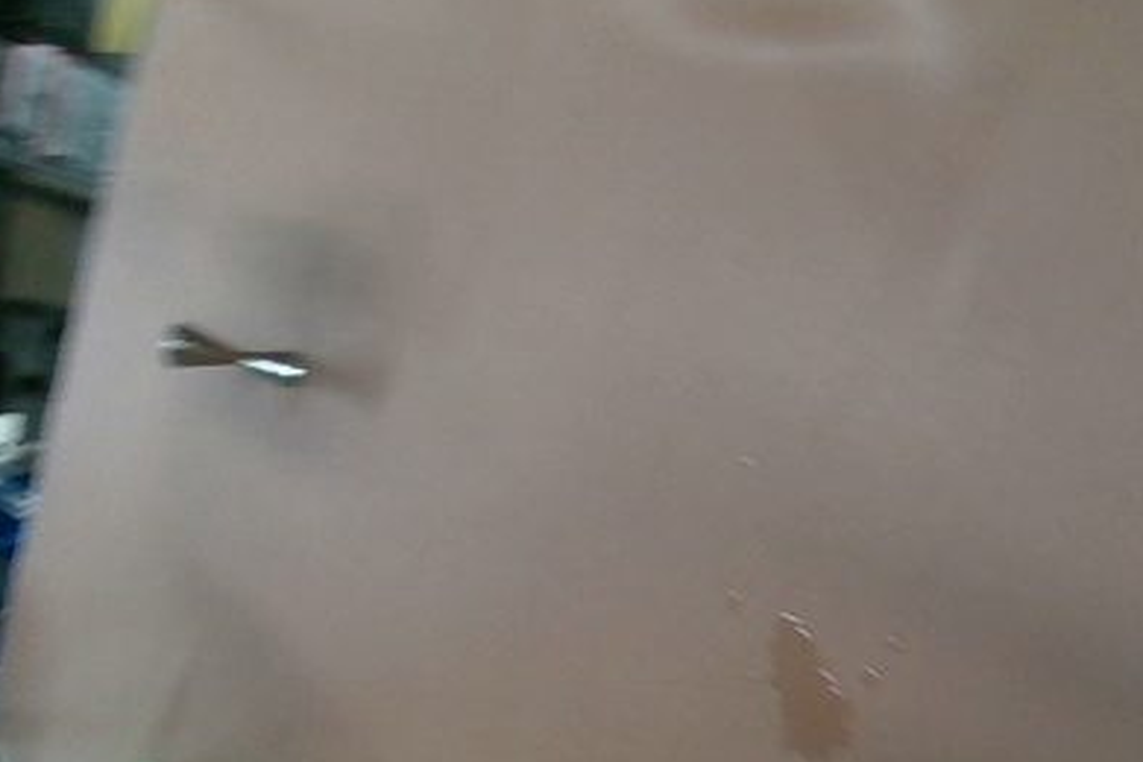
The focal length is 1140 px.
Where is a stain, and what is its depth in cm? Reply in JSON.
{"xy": [813, 713], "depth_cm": 68.4}
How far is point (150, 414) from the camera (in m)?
1.40
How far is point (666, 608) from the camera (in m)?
0.78
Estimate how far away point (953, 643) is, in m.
0.63
